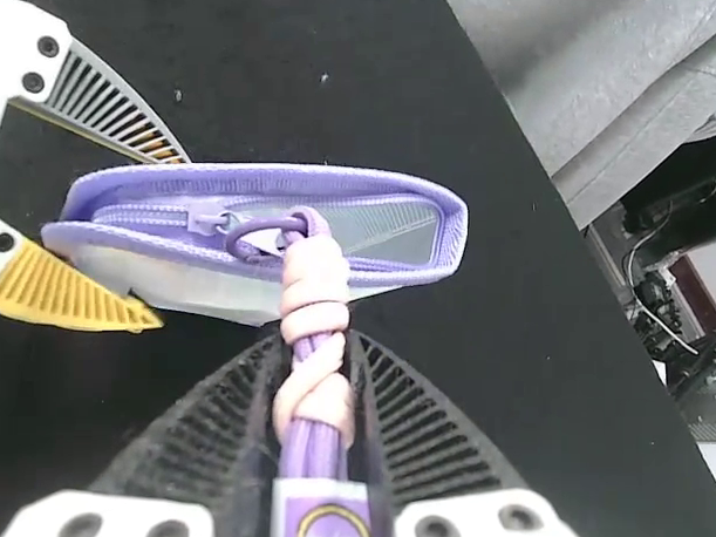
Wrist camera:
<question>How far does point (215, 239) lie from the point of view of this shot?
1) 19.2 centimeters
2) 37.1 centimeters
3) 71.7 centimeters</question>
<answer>1) 19.2 centimeters</answer>
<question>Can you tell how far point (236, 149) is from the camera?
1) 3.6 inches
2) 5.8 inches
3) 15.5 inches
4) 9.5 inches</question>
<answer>3) 15.5 inches</answer>
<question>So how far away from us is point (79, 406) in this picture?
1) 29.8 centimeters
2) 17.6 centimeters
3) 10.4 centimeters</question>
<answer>1) 29.8 centimeters</answer>
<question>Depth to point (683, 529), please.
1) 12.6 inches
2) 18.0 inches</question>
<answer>2) 18.0 inches</answer>
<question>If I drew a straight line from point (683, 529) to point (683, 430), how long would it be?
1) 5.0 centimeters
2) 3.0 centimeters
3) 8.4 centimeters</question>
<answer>3) 8.4 centimeters</answer>
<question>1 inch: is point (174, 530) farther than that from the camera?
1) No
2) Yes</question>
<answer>2) Yes</answer>
